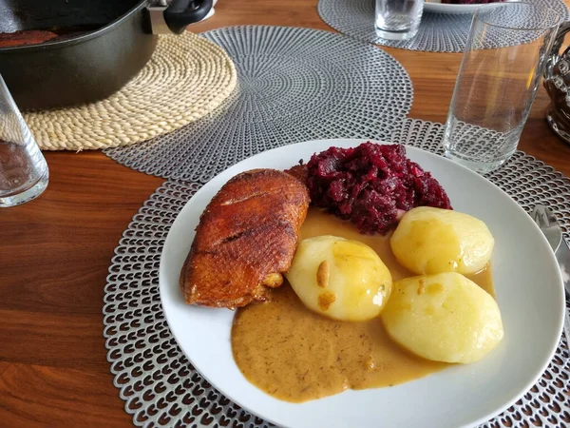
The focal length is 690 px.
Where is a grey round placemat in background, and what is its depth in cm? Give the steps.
Location: (283, 100)
Endpoints: (112, 157), (397, 63)
Size in pixels = √((397 - 112)² + (157 - 63)²) = 300 px
Real size ≈ 32.9 cm
Distance from the camera = focal length · real size / size in pixels = 690 · 32.9 / 300 = 75.7 cm
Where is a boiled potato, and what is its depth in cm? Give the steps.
Location: (443, 318)
Endpoints: (386, 305), (503, 331)
Size in pixels = √((503 - 386)² + (331 - 305)²) = 120 px
Real size ≈ 7.9 cm
Distance from the camera = focal length · real size / size in pixels = 690 · 7.9 / 120 = 45.4 cm
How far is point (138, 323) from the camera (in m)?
0.505
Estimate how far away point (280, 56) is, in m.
0.847
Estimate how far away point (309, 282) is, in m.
0.484
